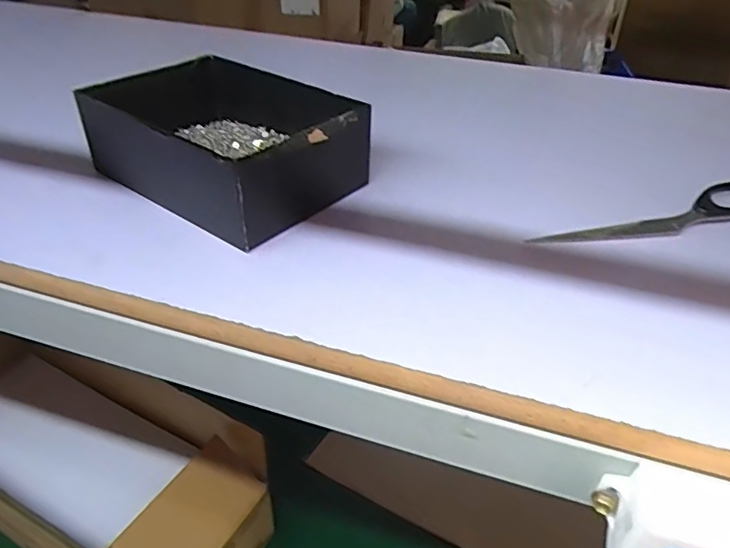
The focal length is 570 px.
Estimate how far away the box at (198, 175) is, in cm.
37.5
